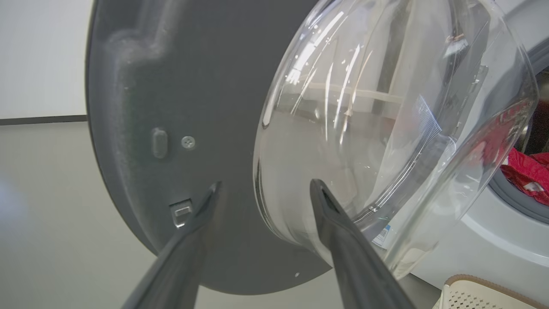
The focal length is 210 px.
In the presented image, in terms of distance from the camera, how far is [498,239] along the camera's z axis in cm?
36.6

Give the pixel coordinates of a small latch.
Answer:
[181,213]

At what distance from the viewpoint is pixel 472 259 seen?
412 millimetres

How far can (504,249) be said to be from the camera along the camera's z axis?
365mm

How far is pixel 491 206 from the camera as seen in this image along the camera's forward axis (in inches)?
14.29

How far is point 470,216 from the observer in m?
0.381

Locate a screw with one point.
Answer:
[188,142]

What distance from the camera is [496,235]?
0.366 meters
